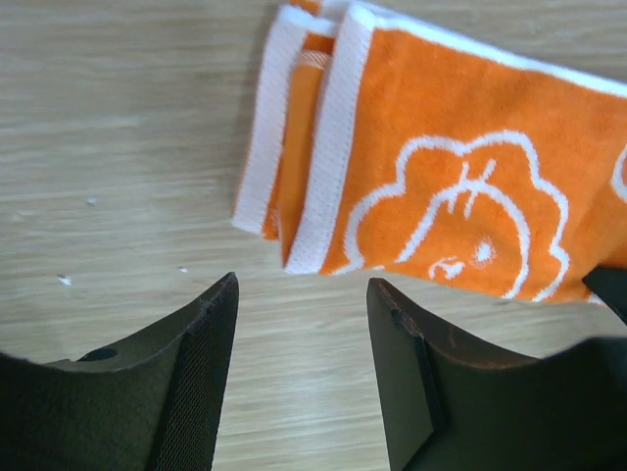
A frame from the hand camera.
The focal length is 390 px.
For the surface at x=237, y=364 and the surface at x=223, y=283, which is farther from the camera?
Given the surface at x=237, y=364 and the surface at x=223, y=283, the farther one from the lens is the surface at x=237, y=364.
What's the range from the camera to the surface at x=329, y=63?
The estimated depth of the surface at x=329, y=63 from the camera is 17.8 centimeters.
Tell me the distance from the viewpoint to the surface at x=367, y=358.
In camera coordinates, the surface at x=367, y=358 has a depth of 26.8 centimeters.
